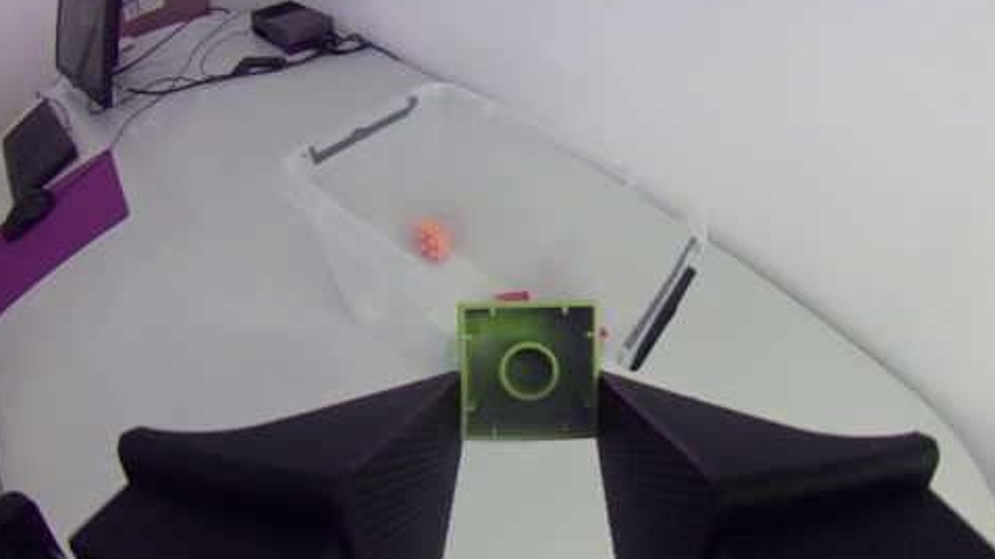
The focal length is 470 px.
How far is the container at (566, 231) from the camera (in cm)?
39.8
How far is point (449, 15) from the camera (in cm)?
71.0
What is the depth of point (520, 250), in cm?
46.2
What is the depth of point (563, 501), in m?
0.35
